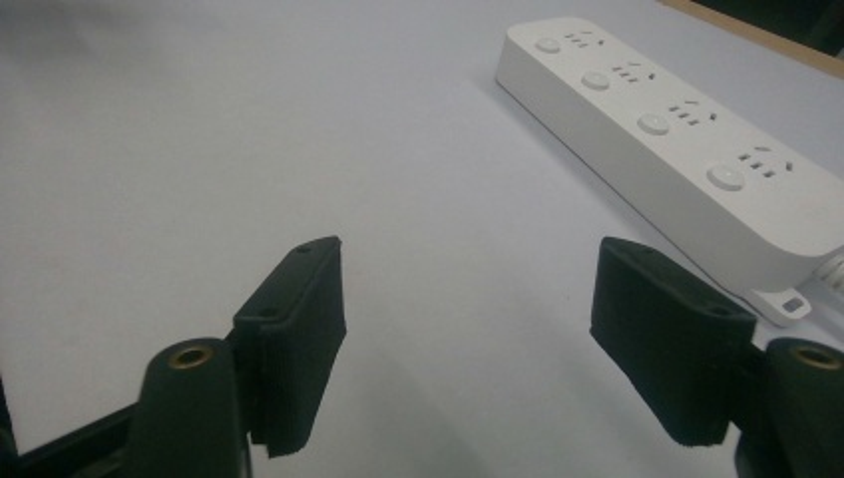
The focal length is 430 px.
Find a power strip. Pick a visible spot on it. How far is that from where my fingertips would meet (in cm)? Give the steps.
Where the fingertips would meet: at (455, 263), depth ≈ 11.2 cm
Power strip: at (675, 140), depth ≈ 20.2 cm
Ahead = object depth - fingertip depth = 20.2 - 11.2 = 9.0 cm
Right of the fingertips ≈ 11.1 cm
Down from the fingertips ≈ -5.3 cm
Total distance = √(ahead² + right² + down²) = √(9.0² + 11.1² + (-5.3)²) = 15.2 cm
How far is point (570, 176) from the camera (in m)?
0.228
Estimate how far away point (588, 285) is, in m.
0.183
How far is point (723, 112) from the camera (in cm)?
22.0
